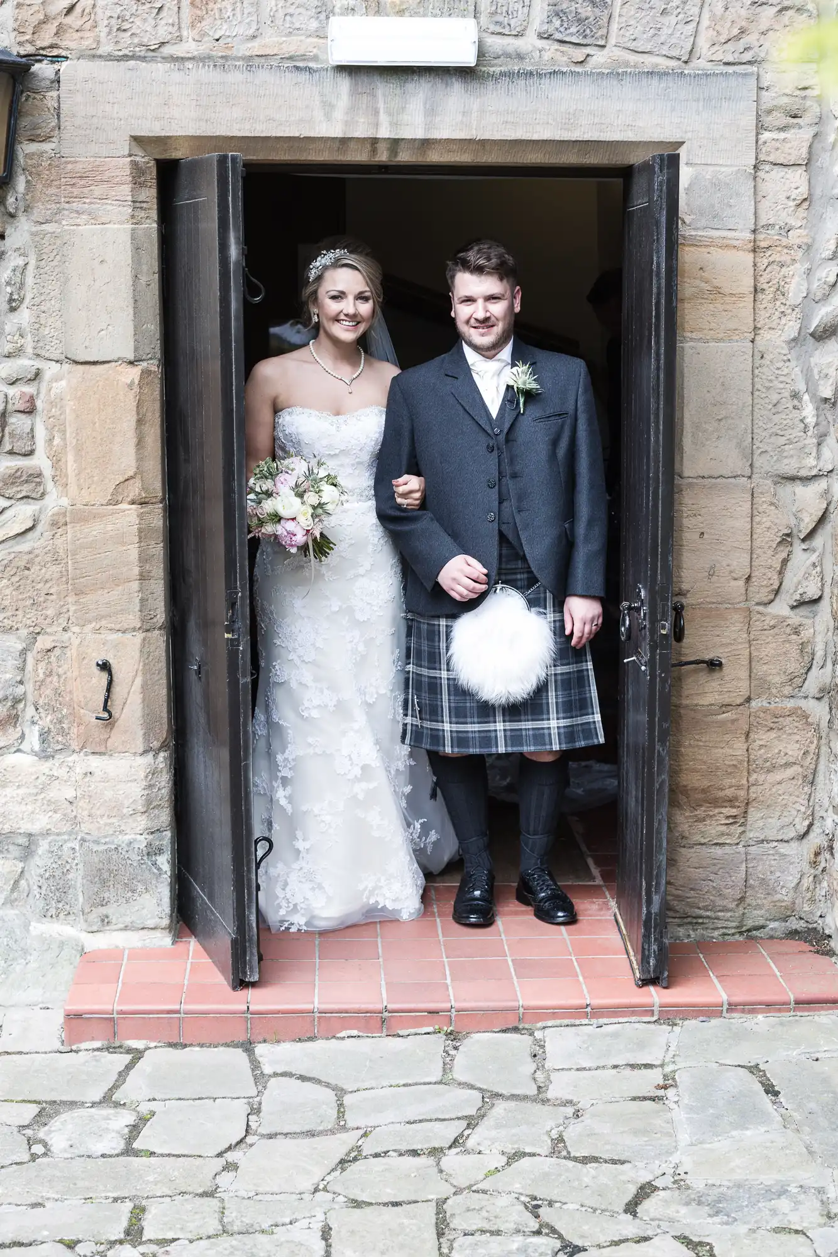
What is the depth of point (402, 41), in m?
3.40
